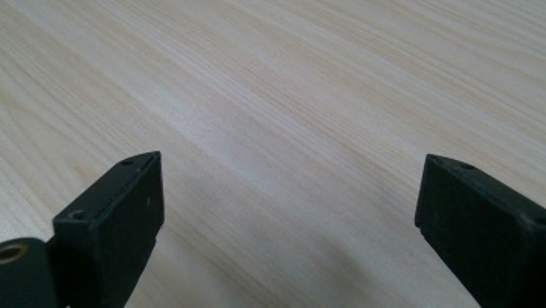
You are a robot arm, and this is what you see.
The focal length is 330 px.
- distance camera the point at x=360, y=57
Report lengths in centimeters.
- Depth: 18.0 cm.
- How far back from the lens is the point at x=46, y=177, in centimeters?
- That's 13.1 cm.
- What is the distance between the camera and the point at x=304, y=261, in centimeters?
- Looks like 12.8 cm.
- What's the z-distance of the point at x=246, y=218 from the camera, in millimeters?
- Somewhere near 133 mm.
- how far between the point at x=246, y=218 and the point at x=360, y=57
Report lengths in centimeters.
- Close to 10.8 cm.
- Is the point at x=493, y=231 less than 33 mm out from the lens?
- no
